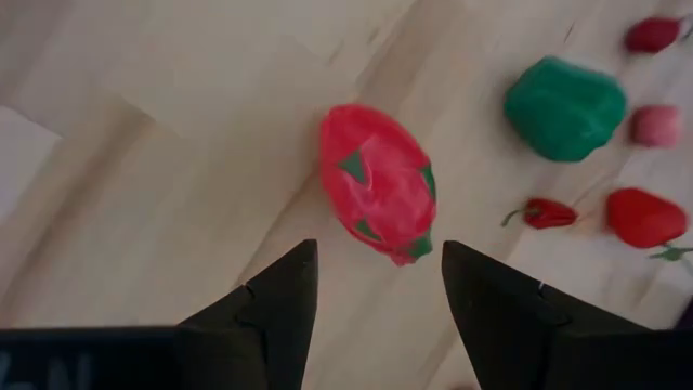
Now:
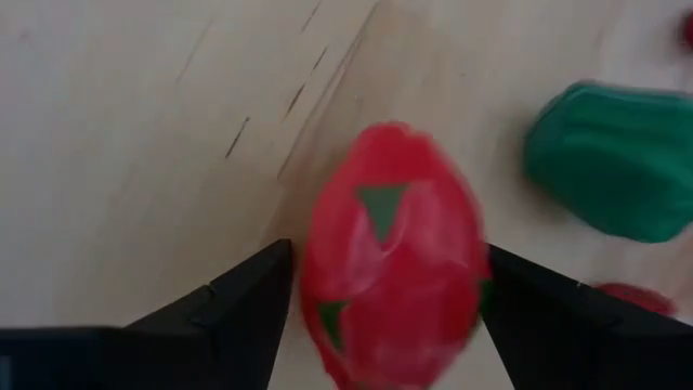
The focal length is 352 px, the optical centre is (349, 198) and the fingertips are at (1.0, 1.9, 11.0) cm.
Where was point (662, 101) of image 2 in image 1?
[590, 75]
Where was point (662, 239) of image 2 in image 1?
[577, 160]
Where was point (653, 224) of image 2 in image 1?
[572, 151]
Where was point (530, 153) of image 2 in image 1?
[509, 100]
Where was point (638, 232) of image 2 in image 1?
[563, 156]
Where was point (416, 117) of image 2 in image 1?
[440, 68]
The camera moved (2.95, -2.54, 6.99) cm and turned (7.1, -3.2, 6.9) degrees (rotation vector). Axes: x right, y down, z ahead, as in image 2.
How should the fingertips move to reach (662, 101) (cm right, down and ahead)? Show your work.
Same point in image 1: (590, 75)
Lens distortion: small
Corrected for the turn = (590, 75) rotated by (-7.1, 3.2, -6.9) degrees = (595, 90)
Disparity in x = 595 - 662 = -67 px
Pixels from centre = 595 - 349 = 246 px
Depth = (focal length · move right - pixels from centre · move ahead) / disparity = (352 · 2.95 - 246 · 6.99) / (-67) = (1038.4 - 1719.54) / (-67) = -681.14 / (-67) = 10.2 cm
Right of the camera = (x - centre x) · depth / focal length = (662 - 349) · 10.2 / 352 = 9.1 cm
Down from the camera = (y - centre y) · depth / focal length = (101 - 198) · 10.2 / 352 = -2.8 cm
From the fingertips = (right, down, depth) - fingertips = (9.1, -2.8, 10.2) - (1.0, 1.9, 11.0) = (8.1, -4.7, -0.8) cm
Between the fingers? no
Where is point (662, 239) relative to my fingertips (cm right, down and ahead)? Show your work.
Same point in image 1: (577, 160)
Lens distortion: small
Corrected for the turn = (577, 160) rotated by (-7.1, 3.2, -6.9) degrees = (599, 174)
Disparity in y = 174 - 239 = -65 px
Pixels from centre = 174 - 198 = -24 px
Depth = (focal length · move down - pixels from centre · move ahead) / disparity = (352 · (-2.54) - (-24) · 6.99) / (-65) = (-894.08 - (-167.76)) / (-65) = -726.32 / (-65) = 11.2 cm
Right of the camera = (x - centre x) · depth / focal length = (662 - 349) · 11.2 / 352 = 10.0 cm
Down from the camera = (y - centre y) · depth / focal length = (239 - 198) · 11.2 / 352 = 1.3 cm
From the fingertips = (right, down, depth) - fingertips = (10.0, 1.3, 11.2) - (1.0, 1.9, 11.0) = (9.0, -0.6, 0.2) cm
Between the fingers? no
